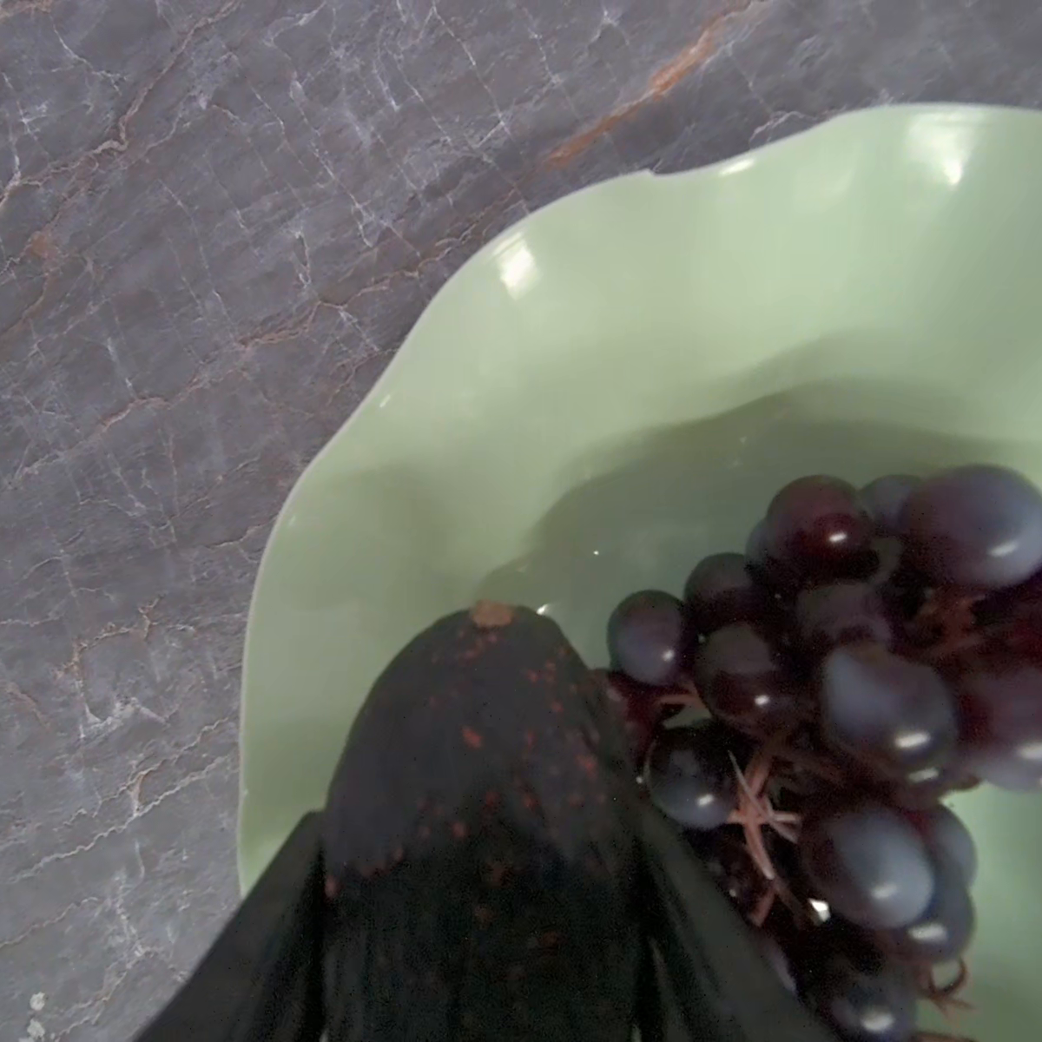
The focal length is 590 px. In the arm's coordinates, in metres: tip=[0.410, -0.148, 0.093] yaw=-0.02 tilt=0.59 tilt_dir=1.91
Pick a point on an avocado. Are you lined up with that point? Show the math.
Avocado: pixel (472, 713)
Spot straight below the gripper: (461, 852)
Error right in the picture: about 0.007 m
Error up in the picture: about 0.026 m
Picture right, in the arm's axes = (cos(yaw), sin(yaw)) = (cos(-0.02), sin(-0.02)) = (1.000, -0.020)
Picture up, in the arm's axes = (-sin(yaw), cos(yaw)) = (0.020, 1.000)
Move = error right * picture right + error up * picture up = 0.007 * (1.000, -0.020) + 0.026 * (0.020, 1.000) = (0.008, 0.026) m
New position = tip + move = (0.410, -0.148) + (0.008, 0.026) = (0.418, -0.122) m
Distance to move = sqrt(0.008^2 + 0.026^2) = 0.027 m
Lined up (within 0.02 m)? 0.027 >= 0.02, so no
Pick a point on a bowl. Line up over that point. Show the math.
Bowl: pixel (707, 315)
Spot straight below the gripper: (461, 852)
Error right in the picture: about 0.045 m
Error up in the picture: about 0.090 m
Picture right, in the arm's axes = (cos(yaw), sin(yaw)) = (cos(-0.02), sin(-0.02)) = (1.000, -0.020)
Picture up, in the arm's axes = (-sin(yaw), cos(yaw)) = (0.020, 1.000)
Move = error right * picture right + error up * picture up = 0.045 * (1.000, -0.020) + 0.090 * (0.020, 1.000) = (0.047, 0.089) m
New position = tip + move = (0.410, -0.148) + (0.047, 0.089) = (0.457, -0.059) m
Distance to move = sqrt(0.047^2 + 0.089^2) = 0.101 m
Lined up before moving (within 0.02 m)? 0.101 >= 0.02, so no
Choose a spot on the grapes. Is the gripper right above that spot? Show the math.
Grapes: pixel (889, 687)
Spot straight below the gripper: (461, 852)
Error right in the picture: about 0.066 m
Error up in the picture: about 0.025 m
Picture right, in the arm's axes = (cos(yaw), sin(yaw)) = (cos(-0.02), sin(-0.02)) = (1.000, -0.020)
Picture up, in the arm's axes = (-sin(yaw), cos(yaw)) = (0.020, 1.000)
Move = error right * picture right + error up * picture up = 0.066 * (1.000, -0.020) + 0.025 * (0.020, 1.000) = (0.067, 0.024) m
New position = tip + move = (0.410, -0.148) + (0.067, 0.024) = (0.477, -0.124) m
Distance to move = sqrt(0.067^2 + 0.024^2) = 0.071 m
Lined up (within 0.02 m)? 0.071 >= 0.02, so no
